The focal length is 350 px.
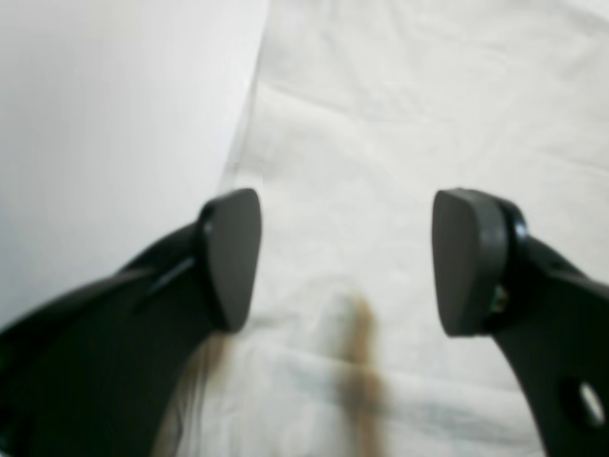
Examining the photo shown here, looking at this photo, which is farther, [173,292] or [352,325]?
[352,325]

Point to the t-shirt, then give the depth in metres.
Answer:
(477,127), 0.184 metres

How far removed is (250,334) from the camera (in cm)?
16.9

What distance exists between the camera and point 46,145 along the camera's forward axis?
0.172m

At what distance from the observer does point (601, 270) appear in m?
0.183

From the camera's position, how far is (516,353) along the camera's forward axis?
0.244ft

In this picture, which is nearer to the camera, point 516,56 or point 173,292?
point 173,292

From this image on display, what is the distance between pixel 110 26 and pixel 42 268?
0.117 m

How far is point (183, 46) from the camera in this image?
0.179m

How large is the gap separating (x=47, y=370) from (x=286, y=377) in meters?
0.130

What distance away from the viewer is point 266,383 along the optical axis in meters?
0.168

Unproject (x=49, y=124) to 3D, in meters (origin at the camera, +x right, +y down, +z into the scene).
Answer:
(-0.115, -0.047, 0.173)

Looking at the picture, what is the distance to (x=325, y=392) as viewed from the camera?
168 mm

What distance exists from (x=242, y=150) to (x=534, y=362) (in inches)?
5.89

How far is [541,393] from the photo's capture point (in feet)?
0.222

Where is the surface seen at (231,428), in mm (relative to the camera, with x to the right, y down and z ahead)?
(-34, 94, 166)

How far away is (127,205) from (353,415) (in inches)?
5.80
